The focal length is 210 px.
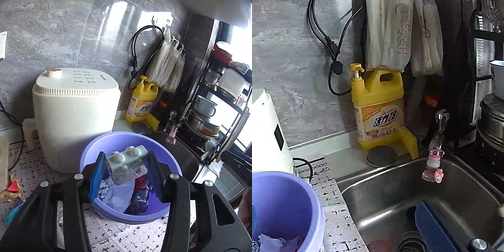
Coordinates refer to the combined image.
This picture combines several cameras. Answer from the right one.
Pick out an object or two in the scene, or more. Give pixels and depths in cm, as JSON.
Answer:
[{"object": "sink", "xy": [369, 192], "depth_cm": 51.6}]

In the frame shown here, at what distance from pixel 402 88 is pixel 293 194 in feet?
1.313

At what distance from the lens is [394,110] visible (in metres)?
0.565

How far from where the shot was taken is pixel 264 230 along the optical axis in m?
0.293

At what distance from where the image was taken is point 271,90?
1.546ft

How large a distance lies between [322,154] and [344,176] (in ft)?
0.398

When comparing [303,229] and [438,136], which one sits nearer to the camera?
[303,229]

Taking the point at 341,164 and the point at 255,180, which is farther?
the point at 341,164

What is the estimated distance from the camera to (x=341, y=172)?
1.720ft

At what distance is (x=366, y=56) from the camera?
51.3 cm

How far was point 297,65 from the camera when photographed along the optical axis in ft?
1.578

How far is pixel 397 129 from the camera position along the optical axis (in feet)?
1.947

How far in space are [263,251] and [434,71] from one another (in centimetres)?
57.1

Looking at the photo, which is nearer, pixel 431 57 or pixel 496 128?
pixel 496 128

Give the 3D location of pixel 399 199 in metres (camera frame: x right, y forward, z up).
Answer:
(0.067, 0.572, -0.208)

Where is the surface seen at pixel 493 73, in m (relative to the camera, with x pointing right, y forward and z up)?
(0.300, 0.459, 0.136)

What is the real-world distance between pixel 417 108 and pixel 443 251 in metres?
0.574

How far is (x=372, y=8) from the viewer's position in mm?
452
